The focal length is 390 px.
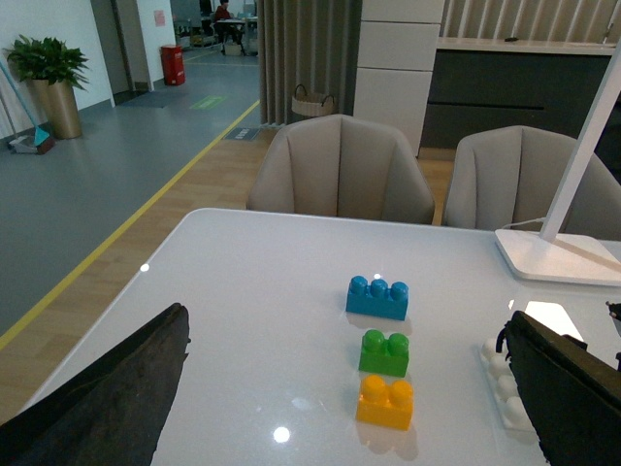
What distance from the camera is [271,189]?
1.00m

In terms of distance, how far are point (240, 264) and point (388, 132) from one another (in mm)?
523

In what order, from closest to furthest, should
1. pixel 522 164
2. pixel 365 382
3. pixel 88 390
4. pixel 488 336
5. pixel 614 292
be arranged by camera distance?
pixel 88 390
pixel 365 382
pixel 488 336
pixel 614 292
pixel 522 164

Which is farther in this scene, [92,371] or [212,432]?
[212,432]

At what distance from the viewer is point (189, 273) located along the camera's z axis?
0.72 meters

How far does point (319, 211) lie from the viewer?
107.0cm

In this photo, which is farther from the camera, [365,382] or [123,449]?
[365,382]

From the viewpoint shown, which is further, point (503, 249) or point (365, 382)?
point (503, 249)

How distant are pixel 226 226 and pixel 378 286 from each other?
41.6cm

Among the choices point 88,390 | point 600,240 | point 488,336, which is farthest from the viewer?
point 600,240

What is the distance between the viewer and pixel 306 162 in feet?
3.37

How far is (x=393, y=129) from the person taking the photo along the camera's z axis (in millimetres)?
994

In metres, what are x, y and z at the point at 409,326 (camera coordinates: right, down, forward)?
(0.157, 0.138, 0.608)

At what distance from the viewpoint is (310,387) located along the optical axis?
0.51m

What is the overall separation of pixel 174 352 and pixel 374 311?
0.55m

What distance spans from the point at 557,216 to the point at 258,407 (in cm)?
68.7

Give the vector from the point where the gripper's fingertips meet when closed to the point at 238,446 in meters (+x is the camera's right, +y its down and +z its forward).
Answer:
(-0.090, 0.215, 0.336)

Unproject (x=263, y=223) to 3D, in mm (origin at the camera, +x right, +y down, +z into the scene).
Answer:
(-106, -34, 891)

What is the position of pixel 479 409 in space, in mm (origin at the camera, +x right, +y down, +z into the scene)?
(214, 214, 482)

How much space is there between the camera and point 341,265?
75.3cm

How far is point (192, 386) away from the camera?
1.661 ft

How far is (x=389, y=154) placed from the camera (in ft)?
3.27

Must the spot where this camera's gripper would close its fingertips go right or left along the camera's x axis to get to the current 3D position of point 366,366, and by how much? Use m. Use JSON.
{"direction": "right", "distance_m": 0.067}

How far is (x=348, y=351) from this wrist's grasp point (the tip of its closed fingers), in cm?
48.2

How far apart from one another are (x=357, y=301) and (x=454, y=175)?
526 millimetres

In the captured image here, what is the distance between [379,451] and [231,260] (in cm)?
44.8

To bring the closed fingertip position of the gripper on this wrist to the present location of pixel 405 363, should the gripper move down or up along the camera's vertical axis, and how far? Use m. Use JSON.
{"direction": "down", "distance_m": 0.141}
